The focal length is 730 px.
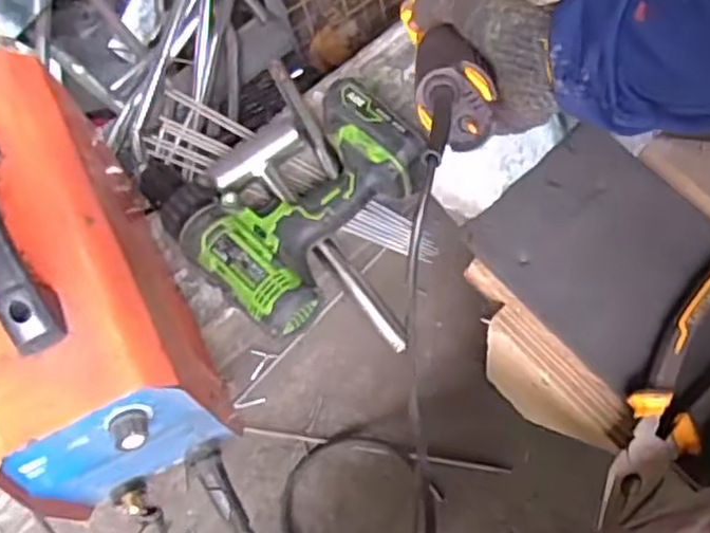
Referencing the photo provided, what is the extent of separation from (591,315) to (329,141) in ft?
1.136

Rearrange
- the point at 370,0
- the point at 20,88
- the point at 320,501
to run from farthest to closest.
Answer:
1. the point at 370,0
2. the point at 320,501
3. the point at 20,88

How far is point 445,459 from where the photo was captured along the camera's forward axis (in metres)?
0.749

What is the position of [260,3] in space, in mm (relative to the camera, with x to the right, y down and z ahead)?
(-137, -381, 1073)

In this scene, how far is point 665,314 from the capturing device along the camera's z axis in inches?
19.37

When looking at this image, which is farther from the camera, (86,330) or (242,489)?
(242,489)

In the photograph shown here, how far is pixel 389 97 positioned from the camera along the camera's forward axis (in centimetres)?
78.7

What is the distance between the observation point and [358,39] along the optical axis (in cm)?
93.4

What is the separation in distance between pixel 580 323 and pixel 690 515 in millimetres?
160

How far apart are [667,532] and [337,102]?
488 millimetres

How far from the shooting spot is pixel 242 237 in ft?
2.240

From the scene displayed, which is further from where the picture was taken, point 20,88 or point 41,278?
point 20,88

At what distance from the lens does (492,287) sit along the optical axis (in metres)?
0.525

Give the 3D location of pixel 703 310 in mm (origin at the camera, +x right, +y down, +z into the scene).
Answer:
(227, 29, 466)

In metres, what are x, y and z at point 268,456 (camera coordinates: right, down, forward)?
(-0.089, 0.197, 0.770)

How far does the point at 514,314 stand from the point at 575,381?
0.062 m

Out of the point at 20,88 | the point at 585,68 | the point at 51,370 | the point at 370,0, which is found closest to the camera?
the point at 585,68

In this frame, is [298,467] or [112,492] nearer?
[112,492]

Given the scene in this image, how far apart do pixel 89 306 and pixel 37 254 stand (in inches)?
2.20

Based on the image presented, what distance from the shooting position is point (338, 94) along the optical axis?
0.706 m

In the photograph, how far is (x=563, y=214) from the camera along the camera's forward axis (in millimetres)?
521

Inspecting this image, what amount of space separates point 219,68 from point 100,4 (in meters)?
0.238

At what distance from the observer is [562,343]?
1.641ft
